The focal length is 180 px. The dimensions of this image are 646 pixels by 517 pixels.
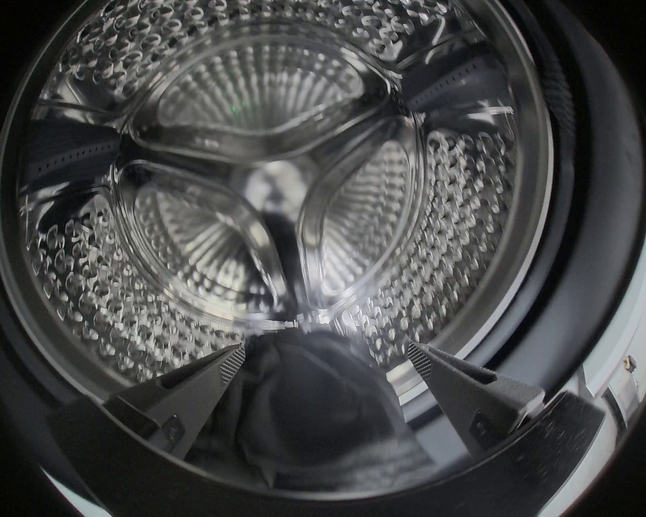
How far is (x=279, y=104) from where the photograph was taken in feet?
0.562

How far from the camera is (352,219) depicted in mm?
295

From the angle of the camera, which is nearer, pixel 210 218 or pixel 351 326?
pixel 210 218

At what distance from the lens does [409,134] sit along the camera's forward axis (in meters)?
0.220

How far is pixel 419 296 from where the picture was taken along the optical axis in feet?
0.807

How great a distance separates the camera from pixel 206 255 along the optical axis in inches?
9.19

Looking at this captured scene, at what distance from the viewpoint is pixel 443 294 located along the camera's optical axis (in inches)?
8.39

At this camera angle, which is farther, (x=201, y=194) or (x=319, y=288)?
(x=319, y=288)

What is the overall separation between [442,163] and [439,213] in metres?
0.077

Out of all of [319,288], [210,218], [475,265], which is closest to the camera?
[475,265]

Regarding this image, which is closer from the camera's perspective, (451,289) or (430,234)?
(451,289)

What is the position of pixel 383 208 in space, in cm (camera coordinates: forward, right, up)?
(30.6, 11.2, 9.1)

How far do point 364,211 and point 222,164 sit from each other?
23.0 cm

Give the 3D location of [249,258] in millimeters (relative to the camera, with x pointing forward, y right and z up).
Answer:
(263, -117, -1)

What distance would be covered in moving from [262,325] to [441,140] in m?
0.430

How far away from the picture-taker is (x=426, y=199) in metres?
0.258

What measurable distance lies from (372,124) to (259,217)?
0.206 metres

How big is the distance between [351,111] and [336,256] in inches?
9.13

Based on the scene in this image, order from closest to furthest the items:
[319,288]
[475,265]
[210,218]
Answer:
[475,265] → [210,218] → [319,288]

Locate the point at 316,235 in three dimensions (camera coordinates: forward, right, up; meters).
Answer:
(0.258, -0.010, 0.034)

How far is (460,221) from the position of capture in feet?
0.658

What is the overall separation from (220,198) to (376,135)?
0.760 ft

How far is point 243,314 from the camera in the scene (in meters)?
0.283
